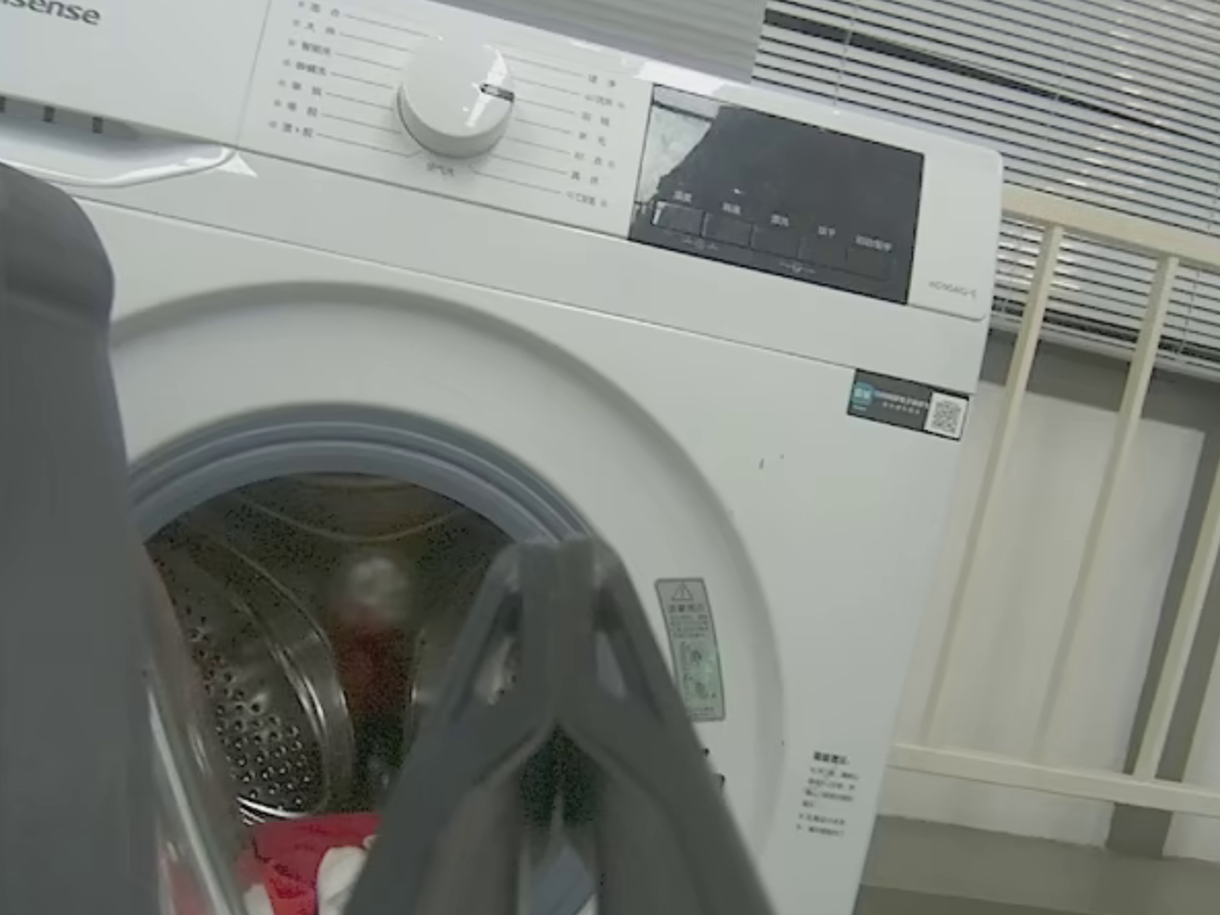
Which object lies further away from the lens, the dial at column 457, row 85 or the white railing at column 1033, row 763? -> the white railing
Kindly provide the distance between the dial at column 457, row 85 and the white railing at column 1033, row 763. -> around 157.5cm
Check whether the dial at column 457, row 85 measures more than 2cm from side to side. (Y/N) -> Y
